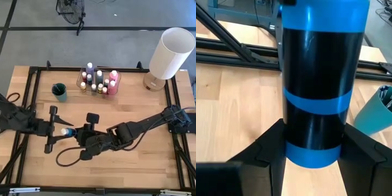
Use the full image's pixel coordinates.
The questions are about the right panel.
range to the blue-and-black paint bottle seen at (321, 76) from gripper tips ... 4.7 cm
